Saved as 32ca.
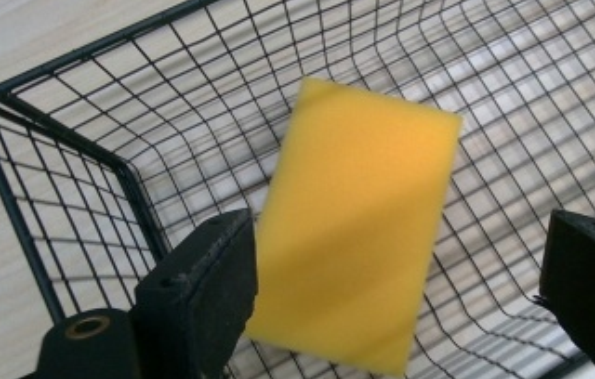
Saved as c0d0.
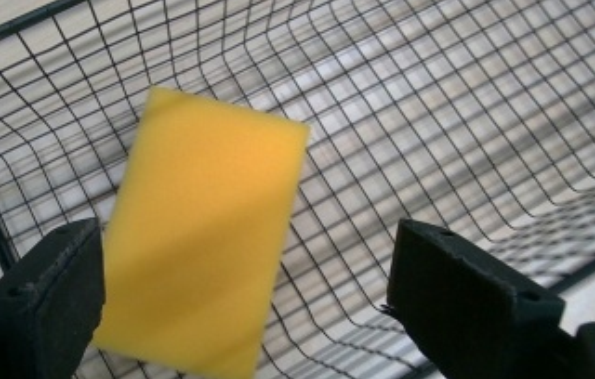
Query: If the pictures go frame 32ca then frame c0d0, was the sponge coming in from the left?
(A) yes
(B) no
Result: (B)
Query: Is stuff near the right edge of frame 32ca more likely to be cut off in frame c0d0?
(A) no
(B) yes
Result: (A)
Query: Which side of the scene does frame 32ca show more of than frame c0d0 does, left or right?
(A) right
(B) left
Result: (B)
